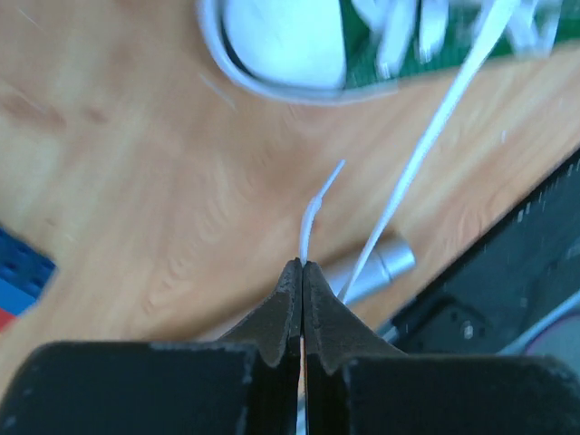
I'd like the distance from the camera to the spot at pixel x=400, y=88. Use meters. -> 0.231
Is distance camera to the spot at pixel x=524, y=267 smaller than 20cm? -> Nope
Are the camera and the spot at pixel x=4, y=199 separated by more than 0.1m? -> Yep
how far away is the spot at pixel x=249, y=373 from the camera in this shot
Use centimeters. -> 3.3
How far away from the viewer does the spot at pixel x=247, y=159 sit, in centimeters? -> 24.3
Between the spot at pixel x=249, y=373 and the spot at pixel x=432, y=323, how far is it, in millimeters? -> 336
